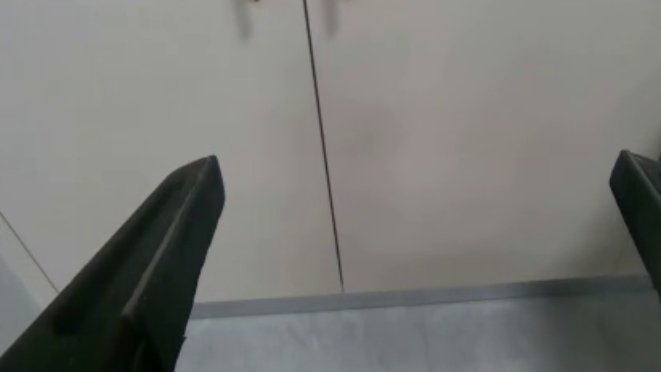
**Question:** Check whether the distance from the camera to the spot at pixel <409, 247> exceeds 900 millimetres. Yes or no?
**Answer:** no

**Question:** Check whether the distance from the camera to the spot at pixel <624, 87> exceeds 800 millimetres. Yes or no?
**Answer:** no

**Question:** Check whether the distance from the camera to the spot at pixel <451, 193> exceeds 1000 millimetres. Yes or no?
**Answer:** no

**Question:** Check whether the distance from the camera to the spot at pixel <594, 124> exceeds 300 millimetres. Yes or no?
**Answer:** yes

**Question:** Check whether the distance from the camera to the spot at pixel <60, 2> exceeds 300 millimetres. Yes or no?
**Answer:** yes

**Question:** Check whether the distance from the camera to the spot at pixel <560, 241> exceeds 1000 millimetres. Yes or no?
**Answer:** no

